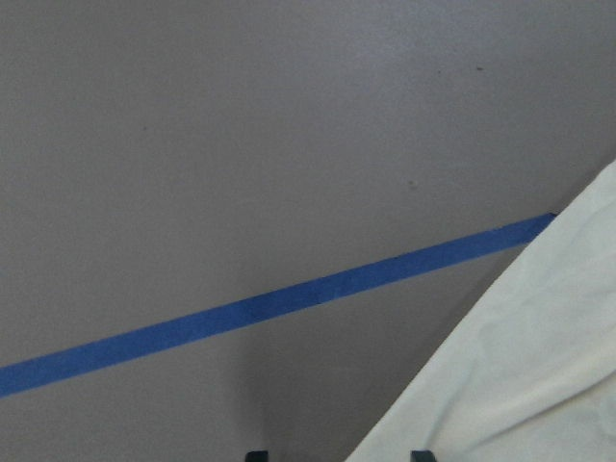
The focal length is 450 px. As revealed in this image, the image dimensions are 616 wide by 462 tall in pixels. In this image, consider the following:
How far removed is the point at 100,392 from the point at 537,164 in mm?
208

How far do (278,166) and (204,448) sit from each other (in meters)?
0.112

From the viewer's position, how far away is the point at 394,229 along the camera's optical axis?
0.191 meters

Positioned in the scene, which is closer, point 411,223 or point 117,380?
point 117,380

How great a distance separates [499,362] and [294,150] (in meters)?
0.122

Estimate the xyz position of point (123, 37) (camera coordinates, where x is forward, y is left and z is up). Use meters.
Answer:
(0.195, 0.080, 0.086)

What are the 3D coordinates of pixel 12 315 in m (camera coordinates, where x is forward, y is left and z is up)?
(0.163, 0.108, -0.030)

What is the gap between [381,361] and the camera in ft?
0.582

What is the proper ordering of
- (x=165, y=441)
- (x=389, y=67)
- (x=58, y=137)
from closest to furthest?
(x=165, y=441) → (x=58, y=137) → (x=389, y=67)

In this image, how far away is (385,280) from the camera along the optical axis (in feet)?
0.608

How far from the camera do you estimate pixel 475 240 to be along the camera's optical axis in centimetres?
19.5

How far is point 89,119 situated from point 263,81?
0.075 m

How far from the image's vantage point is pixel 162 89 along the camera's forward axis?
7.53 inches

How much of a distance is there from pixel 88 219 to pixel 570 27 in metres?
0.250

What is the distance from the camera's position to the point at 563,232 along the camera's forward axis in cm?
19.9

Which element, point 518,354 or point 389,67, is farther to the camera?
point 389,67

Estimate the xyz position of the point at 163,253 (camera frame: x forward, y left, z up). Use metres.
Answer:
(0.175, 0.057, -0.008)

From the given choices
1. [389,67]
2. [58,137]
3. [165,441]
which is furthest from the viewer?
[389,67]

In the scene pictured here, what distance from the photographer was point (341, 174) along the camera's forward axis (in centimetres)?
19.4

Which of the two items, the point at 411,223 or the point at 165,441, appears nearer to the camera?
the point at 165,441

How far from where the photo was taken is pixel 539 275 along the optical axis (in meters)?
0.192

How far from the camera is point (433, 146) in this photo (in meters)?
0.203

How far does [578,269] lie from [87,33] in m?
0.237
